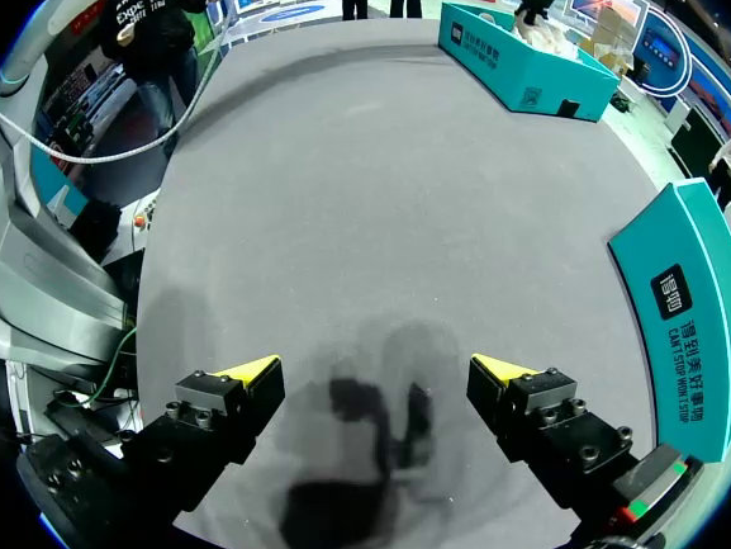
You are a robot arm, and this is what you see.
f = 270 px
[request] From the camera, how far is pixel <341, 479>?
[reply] 7.3 inches.
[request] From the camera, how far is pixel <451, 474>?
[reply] 7.1 inches.
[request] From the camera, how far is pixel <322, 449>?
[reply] 7.8 inches.
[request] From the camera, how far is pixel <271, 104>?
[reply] 15.6 inches.
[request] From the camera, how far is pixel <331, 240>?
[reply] 10.9 inches.
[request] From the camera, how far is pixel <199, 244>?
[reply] 11.2 inches.
